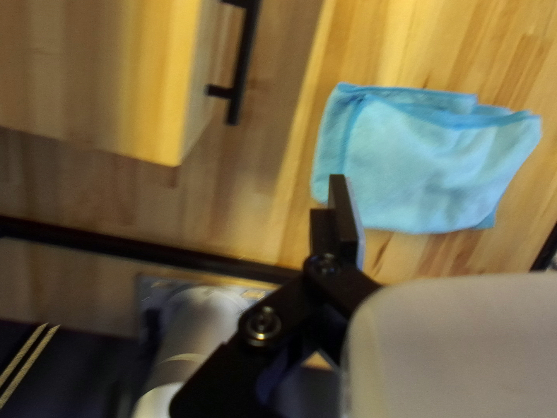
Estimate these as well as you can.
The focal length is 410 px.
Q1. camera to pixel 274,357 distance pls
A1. 9.3 centimeters

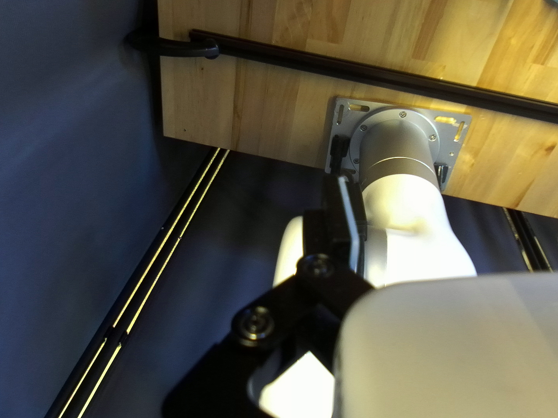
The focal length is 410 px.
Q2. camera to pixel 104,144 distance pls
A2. 52.5 centimeters

